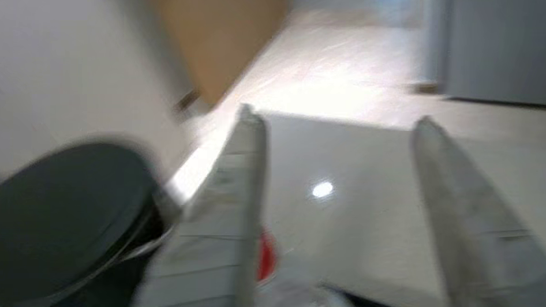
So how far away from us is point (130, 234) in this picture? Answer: about 25.3 centimeters
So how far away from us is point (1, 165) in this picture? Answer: about 123.5 centimeters
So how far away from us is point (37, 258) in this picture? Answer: about 24.9 centimeters
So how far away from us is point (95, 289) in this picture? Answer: about 23.4 centimeters
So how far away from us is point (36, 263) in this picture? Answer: about 24.6 centimeters
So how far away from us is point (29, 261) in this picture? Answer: about 24.9 centimeters
